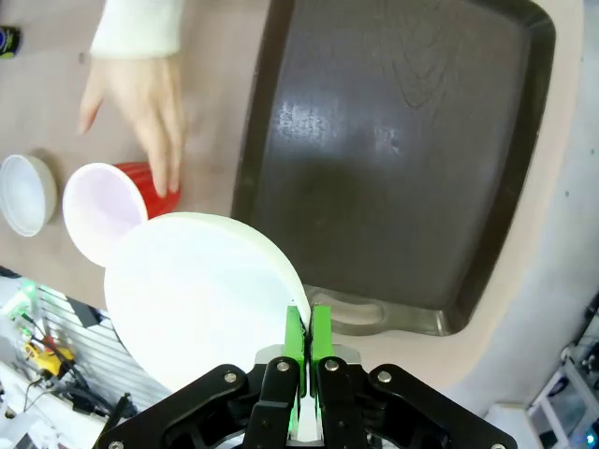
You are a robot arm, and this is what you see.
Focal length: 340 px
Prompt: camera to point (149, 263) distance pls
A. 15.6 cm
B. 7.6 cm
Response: A. 15.6 cm

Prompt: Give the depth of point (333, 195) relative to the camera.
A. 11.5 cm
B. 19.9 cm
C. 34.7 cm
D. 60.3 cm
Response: C. 34.7 cm

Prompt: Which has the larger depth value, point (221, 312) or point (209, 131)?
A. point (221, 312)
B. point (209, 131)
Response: B. point (209, 131)

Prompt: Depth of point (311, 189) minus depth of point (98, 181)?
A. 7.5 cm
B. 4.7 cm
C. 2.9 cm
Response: A. 7.5 cm

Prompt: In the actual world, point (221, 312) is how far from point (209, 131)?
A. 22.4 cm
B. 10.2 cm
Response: A. 22.4 cm

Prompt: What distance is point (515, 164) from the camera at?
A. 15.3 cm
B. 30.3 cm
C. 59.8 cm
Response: B. 30.3 cm

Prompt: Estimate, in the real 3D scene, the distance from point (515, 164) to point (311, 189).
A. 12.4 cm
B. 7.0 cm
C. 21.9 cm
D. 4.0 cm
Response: C. 21.9 cm

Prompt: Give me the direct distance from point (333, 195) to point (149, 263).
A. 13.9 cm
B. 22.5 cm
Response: B. 22.5 cm

